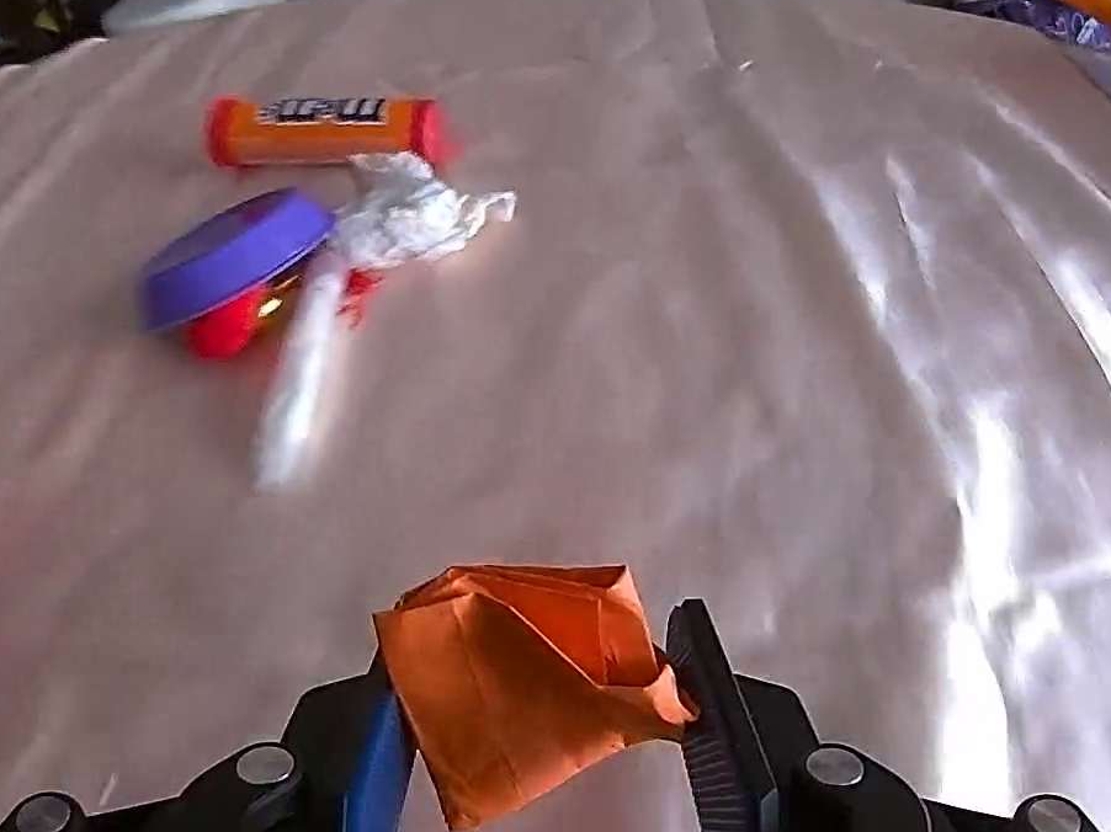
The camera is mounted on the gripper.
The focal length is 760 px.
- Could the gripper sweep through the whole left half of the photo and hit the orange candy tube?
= yes
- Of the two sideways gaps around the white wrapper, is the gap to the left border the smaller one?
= yes
